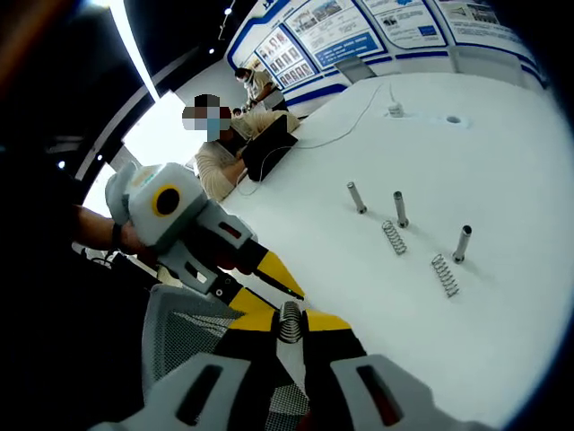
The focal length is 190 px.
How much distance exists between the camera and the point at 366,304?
0.195 m

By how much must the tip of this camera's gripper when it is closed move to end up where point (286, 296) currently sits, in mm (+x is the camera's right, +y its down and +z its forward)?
(-10, 49, 142)

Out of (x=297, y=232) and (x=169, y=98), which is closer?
(x=297, y=232)

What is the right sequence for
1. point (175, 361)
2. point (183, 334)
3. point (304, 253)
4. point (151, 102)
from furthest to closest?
point (151, 102) → point (304, 253) → point (183, 334) → point (175, 361)

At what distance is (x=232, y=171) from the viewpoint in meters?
0.688

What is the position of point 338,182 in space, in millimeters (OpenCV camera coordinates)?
(97, -81, 370)

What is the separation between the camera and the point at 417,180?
256mm

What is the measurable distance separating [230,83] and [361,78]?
3569 millimetres

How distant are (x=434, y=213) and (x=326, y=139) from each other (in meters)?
0.417

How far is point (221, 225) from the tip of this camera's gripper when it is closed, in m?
0.102

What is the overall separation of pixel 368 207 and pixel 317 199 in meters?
0.113

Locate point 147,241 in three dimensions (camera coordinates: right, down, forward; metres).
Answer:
(-0.118, 0.016, 0.122)

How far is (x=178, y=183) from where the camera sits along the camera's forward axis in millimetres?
127

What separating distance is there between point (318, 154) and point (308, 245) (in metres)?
0.296

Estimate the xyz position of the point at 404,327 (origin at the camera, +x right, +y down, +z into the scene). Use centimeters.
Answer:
(12.1, 11.2, 15.2)

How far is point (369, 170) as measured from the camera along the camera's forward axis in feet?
1.118

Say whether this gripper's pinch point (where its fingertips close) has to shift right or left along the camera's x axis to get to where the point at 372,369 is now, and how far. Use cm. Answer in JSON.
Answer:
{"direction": "right", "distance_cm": 2.4}

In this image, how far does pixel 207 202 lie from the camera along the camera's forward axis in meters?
0.177

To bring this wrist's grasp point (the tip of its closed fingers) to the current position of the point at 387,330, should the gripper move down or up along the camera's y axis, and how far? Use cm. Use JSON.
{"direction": "down", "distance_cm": 5.6}

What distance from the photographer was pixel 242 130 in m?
0.793

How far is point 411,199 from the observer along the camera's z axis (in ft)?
0.802

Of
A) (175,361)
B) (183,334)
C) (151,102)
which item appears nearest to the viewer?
(175,361)

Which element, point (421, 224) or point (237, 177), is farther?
point (237, 177)

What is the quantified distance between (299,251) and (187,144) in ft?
14.555

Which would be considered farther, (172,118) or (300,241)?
(172,118)

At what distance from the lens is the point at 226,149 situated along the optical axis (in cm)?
77.6

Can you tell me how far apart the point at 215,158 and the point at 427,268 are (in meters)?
0.824
